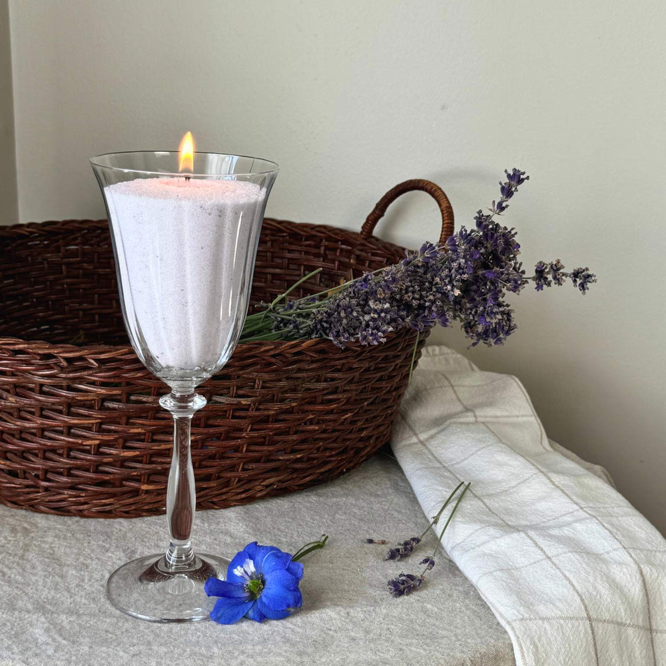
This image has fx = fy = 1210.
[request] Quick one: depth of the dried lavender bunch at 425,288? (in metres) Return JSON.
[reply] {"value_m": 0.622}
[request] I'd like the real length of the glass stem at 181,479, please. (in metres) Return JSON.
[reply] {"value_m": 0.082}
[request] Give the true size of the goblet rim at 180,174 along its longest axis. (in metres) Return JSON.
[reply] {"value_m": 0.084}
[request] What's the real length of the glass goblet at 180,328, longest dimension? (in metres) Return JSON.
[reply] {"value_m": 0.206}
